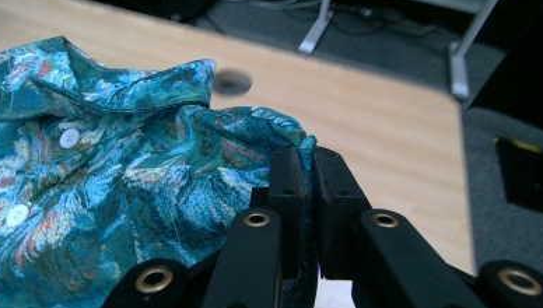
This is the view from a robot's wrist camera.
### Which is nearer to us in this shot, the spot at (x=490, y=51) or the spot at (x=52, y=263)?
spot at (x=52, y=263)

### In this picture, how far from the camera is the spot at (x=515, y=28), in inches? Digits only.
60.7

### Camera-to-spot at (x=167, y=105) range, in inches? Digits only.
7.0

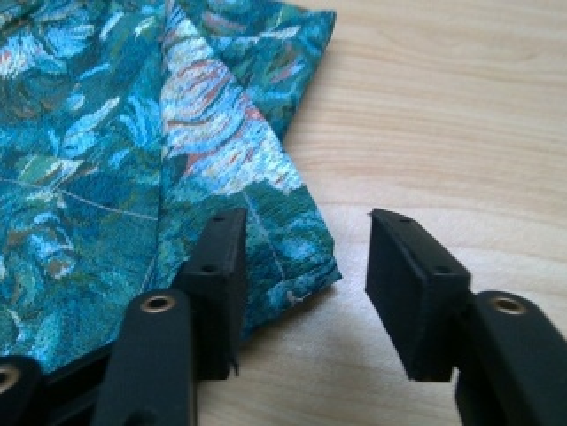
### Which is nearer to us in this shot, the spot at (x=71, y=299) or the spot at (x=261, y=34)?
spot at (x=71, y=299)

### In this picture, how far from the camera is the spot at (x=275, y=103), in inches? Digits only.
6.4

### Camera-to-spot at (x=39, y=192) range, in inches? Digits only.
5.6

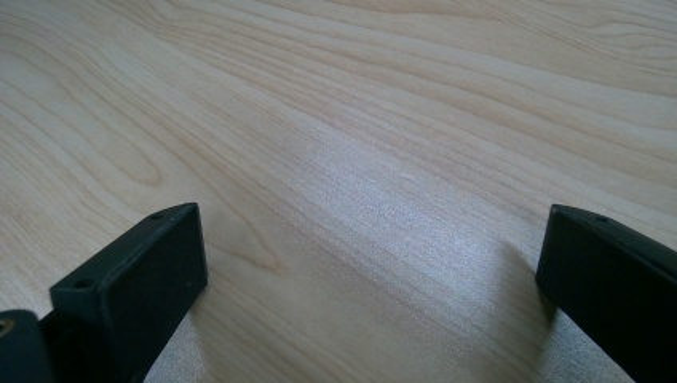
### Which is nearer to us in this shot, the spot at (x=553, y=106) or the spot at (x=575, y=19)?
spot at (x=553, y=106)

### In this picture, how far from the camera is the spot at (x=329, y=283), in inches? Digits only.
3.8

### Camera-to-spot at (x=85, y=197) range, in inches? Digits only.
4.3

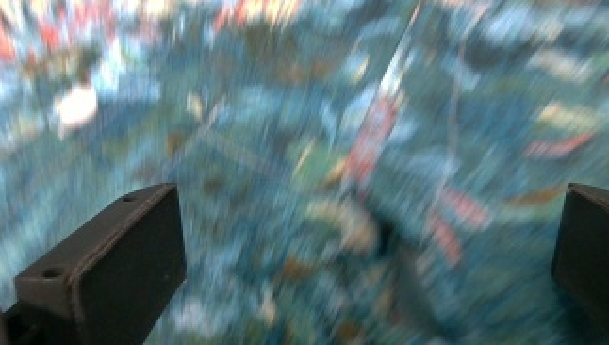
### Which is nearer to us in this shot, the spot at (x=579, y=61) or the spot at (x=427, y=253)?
spot at (x=427, y=253)

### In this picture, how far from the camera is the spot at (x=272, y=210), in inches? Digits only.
4.9

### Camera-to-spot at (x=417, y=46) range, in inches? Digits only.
5.9

